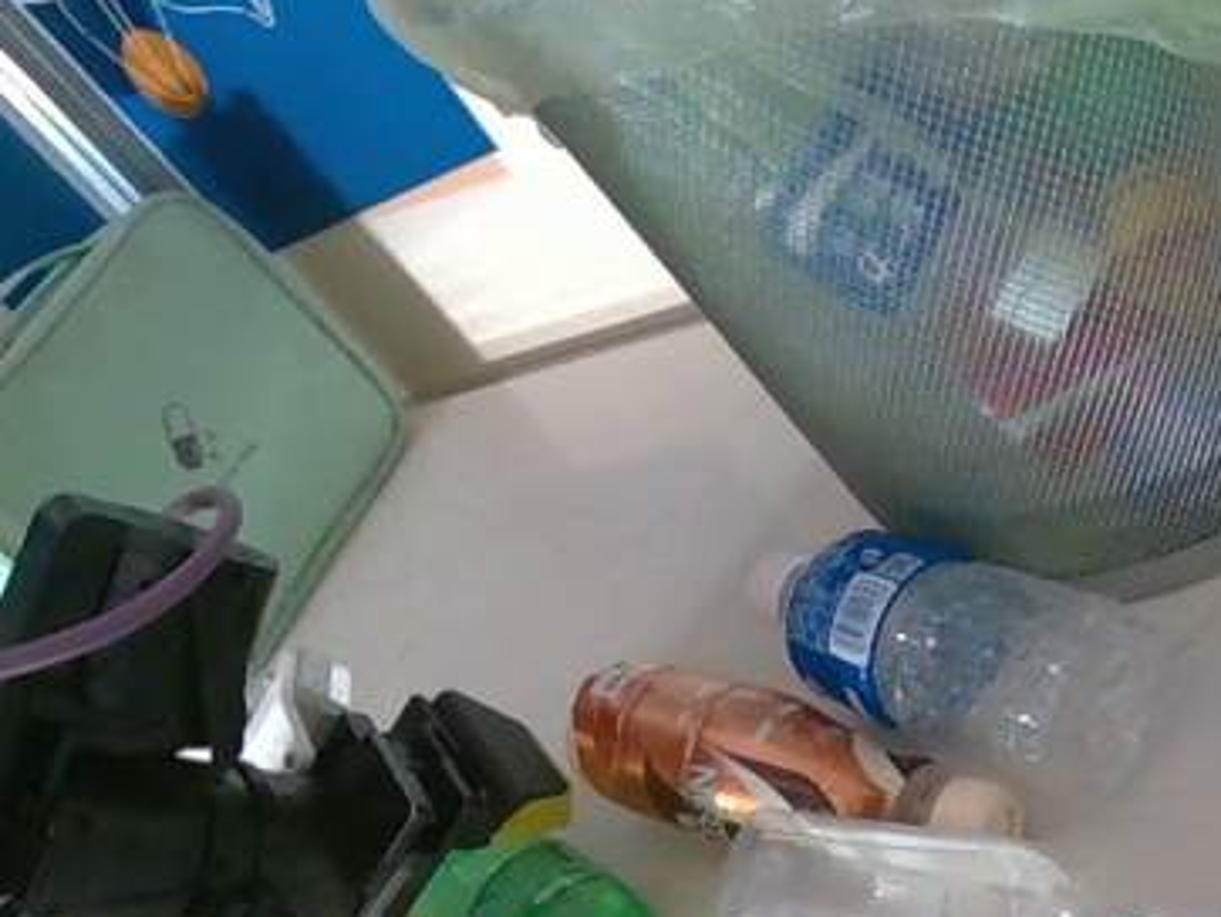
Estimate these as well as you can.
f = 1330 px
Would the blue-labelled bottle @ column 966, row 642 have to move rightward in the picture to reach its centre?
no
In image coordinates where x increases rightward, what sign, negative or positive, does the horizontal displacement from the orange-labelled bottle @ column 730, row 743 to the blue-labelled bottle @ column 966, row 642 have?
positive
